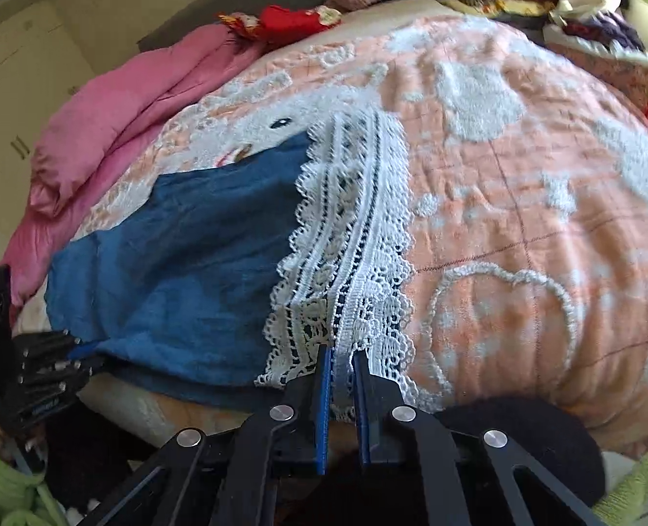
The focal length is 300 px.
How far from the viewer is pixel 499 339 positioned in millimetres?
122

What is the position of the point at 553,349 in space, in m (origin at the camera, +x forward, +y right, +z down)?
(0.108, 0.110, 0.040)

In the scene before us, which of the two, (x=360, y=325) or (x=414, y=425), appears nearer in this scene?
(x=414, y=425)

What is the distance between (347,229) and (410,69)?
28.5 centimetres

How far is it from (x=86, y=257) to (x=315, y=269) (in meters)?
0.375

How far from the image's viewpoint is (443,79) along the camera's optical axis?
0.818 ft

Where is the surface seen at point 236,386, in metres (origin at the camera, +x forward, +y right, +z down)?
(0.161, -0.053, 0.072)

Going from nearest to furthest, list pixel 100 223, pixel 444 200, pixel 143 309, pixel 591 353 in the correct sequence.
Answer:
1. pixel 591 353
2. pixel 444 200
3. pixel 143 309
4. pixel 100 223

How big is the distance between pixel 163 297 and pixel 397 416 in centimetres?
21.3

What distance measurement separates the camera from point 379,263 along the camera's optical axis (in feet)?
0.473

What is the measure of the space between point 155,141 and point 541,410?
2.726 ft

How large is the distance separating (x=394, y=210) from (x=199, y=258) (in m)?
0.154

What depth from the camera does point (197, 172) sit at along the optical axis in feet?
0.990

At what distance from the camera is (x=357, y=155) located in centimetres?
18.7

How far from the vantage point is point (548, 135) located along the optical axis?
0.547ft

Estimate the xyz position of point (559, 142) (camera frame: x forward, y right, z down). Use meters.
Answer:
(0.159, 0.174, -0.095)

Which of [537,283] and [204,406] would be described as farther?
[204,406]

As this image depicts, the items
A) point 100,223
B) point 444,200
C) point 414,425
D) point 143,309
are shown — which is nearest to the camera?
point 414,425

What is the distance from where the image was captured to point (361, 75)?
0.358m

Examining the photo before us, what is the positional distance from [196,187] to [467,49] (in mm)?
399

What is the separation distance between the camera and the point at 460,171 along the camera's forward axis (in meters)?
0.178

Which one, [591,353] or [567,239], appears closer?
[591,353]

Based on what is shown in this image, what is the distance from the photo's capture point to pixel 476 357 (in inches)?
4.92
